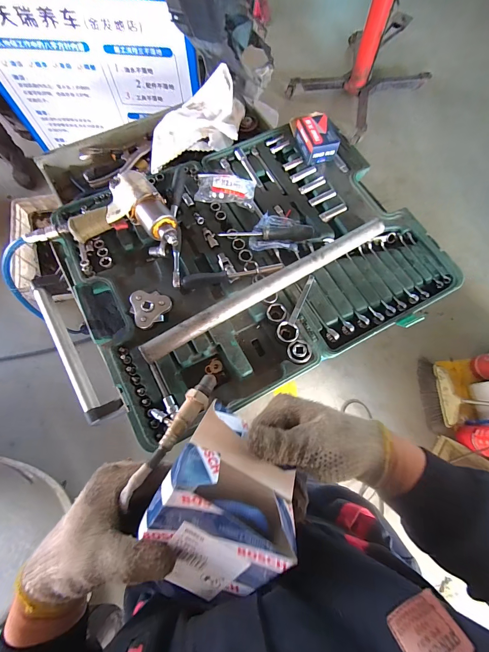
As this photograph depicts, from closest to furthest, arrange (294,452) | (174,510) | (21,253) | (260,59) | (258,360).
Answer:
(174,510) < (294,452) < (258,360) < (260,59) < (21,253)

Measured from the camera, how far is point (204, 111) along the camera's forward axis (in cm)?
79.9

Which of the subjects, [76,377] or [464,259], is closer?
[76,377]

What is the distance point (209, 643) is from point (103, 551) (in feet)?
0.331

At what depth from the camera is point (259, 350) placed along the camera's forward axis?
55.7cm

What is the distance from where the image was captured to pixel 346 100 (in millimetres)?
2058

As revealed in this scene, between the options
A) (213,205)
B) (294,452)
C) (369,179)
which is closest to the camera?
(294,452)

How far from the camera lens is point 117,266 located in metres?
0.599

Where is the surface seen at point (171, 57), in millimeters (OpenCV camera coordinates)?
(-264, -968, 1067)

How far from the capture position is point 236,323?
561 millimetres

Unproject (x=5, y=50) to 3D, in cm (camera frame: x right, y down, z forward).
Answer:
(-85.5, -98.8, 106.2)

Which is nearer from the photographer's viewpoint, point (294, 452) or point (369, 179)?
point (294, 452)

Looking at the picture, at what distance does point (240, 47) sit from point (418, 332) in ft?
4.855

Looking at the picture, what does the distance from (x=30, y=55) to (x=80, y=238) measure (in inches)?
42.37

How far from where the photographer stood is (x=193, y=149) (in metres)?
0.780

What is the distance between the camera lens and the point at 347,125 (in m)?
2.123

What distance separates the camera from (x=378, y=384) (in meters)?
1.521

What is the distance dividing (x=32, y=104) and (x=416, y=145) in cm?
222.9

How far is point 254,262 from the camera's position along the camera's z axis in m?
0.585

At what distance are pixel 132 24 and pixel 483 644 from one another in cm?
151.6

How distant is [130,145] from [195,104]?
0.722ft

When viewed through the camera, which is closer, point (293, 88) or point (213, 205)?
point (213, 205)

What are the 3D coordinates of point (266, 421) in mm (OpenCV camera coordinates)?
(20, 89, 279)
